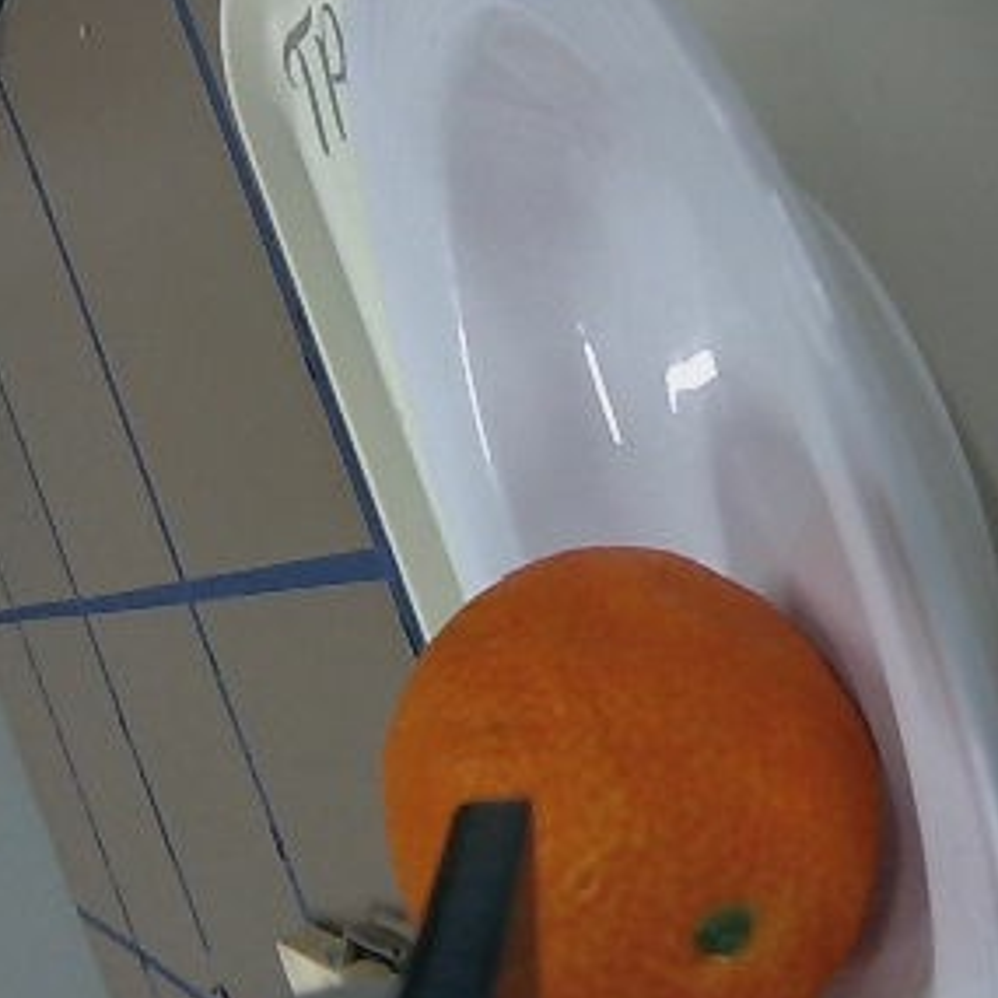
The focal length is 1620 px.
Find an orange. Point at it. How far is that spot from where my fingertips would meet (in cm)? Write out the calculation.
Where the fingertips would meet: pixel (795, 899), depth ≈ 16.0 cm
Orange: pixel (621, 688), depth ≈ 19.3 cm
Ahead = object depth − fingertip depth = 19.3 − 16.0 = 3.3 cm
Right of the fingertips ≈ -1.9 cm
Down from the fingertips ≈ -1.3 cm
Total distance = √(ahead² + right² + down²) = √(3.3² + (-1.9)² + (-1.3)²) = 4.0 cm
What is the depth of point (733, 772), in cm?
19.0
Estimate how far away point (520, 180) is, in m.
0.27
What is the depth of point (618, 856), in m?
0.18
